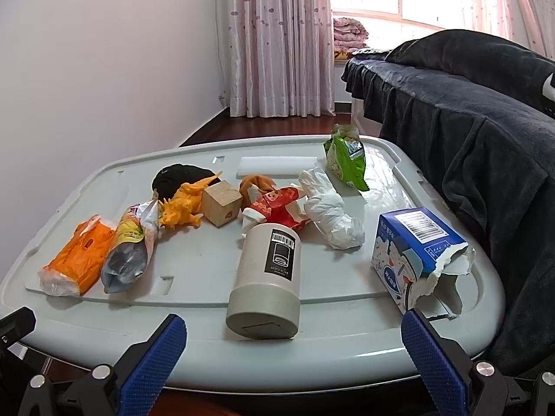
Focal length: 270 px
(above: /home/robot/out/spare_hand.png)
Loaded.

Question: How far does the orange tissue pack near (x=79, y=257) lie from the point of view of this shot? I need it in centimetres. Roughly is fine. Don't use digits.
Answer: twenty-two centimetres

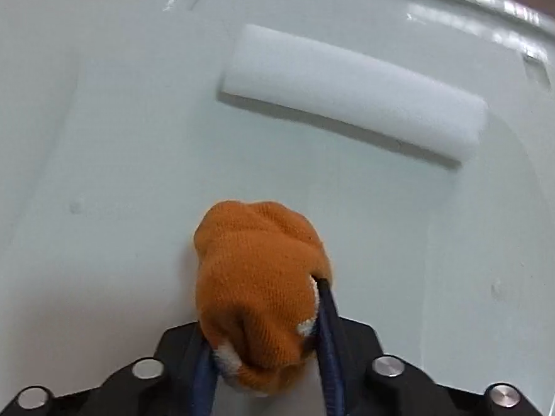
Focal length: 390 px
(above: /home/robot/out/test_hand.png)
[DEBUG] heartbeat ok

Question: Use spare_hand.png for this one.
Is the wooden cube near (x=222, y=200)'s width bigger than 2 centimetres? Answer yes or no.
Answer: yes

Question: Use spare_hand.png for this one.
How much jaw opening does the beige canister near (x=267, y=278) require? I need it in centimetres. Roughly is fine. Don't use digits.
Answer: five centimetres

